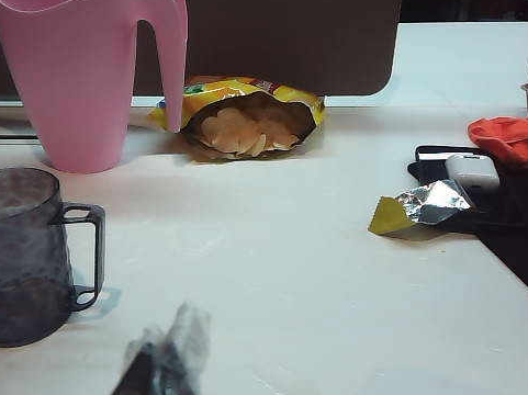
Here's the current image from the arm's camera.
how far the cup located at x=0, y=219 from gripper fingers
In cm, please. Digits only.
22.8
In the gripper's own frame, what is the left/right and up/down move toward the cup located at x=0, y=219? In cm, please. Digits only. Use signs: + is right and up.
[-11.5, -10.3]
